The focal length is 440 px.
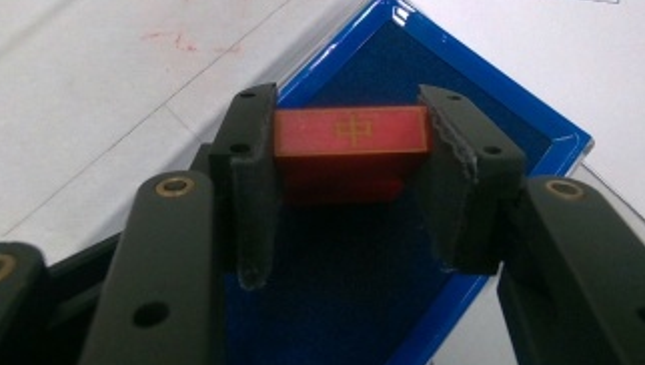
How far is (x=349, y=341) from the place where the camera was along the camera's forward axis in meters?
0.118

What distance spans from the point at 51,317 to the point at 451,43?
0.131 meters

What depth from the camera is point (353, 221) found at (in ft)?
0.416

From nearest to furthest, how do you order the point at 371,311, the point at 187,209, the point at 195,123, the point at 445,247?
the point at 187,209
the point at 445,247
the point at 371,311
the point at 195,123

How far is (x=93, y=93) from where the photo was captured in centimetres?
15.0

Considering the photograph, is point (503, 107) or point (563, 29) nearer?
point (503, 107)

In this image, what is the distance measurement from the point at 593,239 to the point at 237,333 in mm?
88

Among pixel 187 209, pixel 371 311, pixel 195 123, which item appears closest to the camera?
pixel 187 209

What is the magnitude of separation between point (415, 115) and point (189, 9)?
0.105m

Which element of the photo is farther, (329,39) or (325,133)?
(329,39)

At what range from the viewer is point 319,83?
0.137 m

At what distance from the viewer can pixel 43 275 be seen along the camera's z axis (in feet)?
0.201

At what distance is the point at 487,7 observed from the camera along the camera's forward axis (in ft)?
0.533

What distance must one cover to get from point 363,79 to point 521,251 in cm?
8.0

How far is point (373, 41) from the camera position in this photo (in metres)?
0.143

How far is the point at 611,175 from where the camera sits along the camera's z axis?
0.481ft

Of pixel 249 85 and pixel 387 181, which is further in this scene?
pixel 249 85

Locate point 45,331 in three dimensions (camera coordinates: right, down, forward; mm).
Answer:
(-40, 21, 62)

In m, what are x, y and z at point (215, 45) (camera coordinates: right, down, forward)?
(-0.039, -0.051, 0.156)

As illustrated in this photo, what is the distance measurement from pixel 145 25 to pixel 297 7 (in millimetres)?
57

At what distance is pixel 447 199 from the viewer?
0.090 m

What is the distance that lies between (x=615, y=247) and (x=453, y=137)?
3.4 centimetres

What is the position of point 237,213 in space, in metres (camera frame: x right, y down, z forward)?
(-0.016, 0.006, 0.083)
